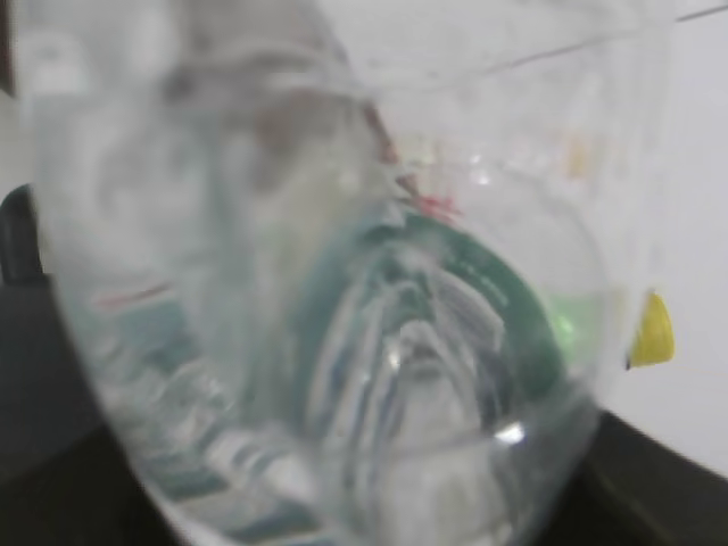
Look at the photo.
So how far away from us is pixel <687, 130> in this picture? In millimetres, please. A rough figure will do.
282

Distance of pixel <689, 228> from the lens? In millimetres, please. A rough figure will do.
284

What distance separates pixel <664, 411> from the camera? In millimetres, please. A rough figure will do.
293

Checking: how far is pixel <687, 130> from pixel <664, 411>? In millimetres, please. A rough figure will do.
144

what depth is pixel <709, 313> at
In millimetres, please. A rough figure will do.
279

How far is pixel <701, 131> from me, looking through this camera? In millimetres, please. A rough figure will do.
278

